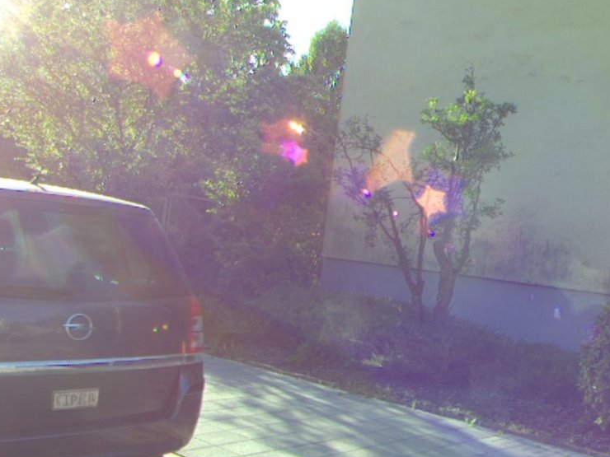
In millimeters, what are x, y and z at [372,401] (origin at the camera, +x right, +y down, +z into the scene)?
(607, 1518, 7427)

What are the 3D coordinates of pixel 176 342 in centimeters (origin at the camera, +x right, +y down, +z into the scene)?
(-64, 58, 447)

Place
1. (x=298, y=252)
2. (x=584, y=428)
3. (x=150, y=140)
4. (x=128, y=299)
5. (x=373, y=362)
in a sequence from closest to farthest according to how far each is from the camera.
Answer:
(x=128, y=299), (x=584, y=428), (x=373, y=362), (x=298, y=252), (x=150, y=140)

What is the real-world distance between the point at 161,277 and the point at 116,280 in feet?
1.03

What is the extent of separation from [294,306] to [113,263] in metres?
5.99

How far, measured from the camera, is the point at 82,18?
11.9m

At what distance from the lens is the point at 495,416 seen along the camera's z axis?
22.7 feet

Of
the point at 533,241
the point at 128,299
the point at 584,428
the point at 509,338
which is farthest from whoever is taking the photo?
the point at 533,241

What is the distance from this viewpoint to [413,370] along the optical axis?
8246 millimetres

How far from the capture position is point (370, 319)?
9197 millimetres

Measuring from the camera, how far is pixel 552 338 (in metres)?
9.70

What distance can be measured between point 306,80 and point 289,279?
58.3 ft

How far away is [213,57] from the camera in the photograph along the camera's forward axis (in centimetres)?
1256

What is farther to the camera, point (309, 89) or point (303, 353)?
point (309, 89)

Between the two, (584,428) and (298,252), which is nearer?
(584,428)

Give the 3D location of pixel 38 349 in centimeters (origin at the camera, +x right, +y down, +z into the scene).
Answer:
(-116, 53, 401)

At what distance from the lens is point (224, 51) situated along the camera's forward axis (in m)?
12.5

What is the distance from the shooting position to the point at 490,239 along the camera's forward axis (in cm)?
1065

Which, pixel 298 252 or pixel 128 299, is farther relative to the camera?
pixel 298 252

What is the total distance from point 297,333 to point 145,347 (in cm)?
576

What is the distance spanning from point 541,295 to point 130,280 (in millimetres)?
6742

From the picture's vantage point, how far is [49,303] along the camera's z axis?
13.2ft

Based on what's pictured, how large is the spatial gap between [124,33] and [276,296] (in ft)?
12.8
